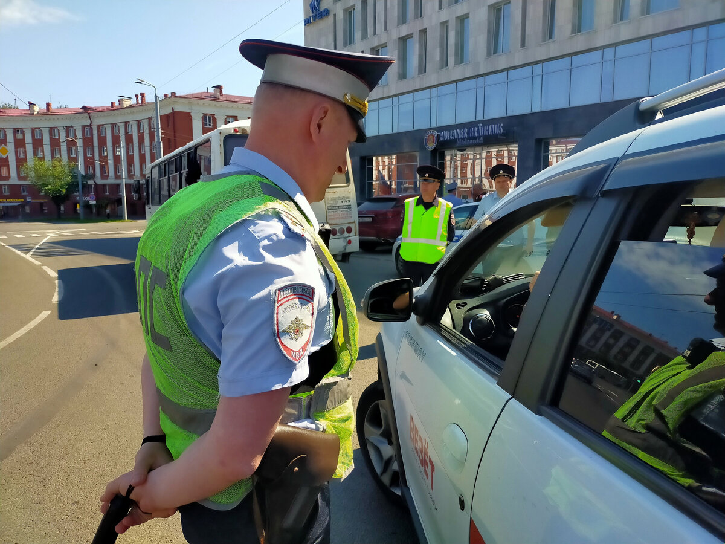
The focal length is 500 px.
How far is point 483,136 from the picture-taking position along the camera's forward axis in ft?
81.1

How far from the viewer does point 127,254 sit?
16141mm

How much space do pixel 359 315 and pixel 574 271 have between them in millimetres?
5936

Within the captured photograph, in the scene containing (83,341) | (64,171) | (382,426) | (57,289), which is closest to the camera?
(382,426)

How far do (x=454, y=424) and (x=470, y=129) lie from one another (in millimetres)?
25643

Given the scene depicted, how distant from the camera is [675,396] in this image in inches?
41.6

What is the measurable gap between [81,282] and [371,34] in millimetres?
26452

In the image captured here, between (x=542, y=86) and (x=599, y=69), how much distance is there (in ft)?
8.37

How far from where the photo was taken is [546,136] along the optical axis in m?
22.2

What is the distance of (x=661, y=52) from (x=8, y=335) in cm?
2165

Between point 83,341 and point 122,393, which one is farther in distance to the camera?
point 83,341

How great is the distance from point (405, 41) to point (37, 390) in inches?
1169

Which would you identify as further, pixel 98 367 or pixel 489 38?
pixel 489 38

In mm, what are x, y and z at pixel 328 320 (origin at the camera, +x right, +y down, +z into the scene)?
(-71, 103, 1052)

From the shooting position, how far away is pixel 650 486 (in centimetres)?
88

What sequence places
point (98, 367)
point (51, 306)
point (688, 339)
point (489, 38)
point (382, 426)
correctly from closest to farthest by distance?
1. point (688, 339)
2. point (382, 426)
3. point (98, 367)
4. point (51, 306)
5. point (489, 38)

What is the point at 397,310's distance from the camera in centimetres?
198

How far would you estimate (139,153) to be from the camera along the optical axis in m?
62.4

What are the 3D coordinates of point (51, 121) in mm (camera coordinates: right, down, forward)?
(-41336, -19926, 66188)

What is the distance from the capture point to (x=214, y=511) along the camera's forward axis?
1178mm

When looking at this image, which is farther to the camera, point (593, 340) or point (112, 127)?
point (112, 127)

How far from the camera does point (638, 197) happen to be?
3.47 ft

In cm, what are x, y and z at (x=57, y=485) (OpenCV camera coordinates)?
(-177, 123, 289)
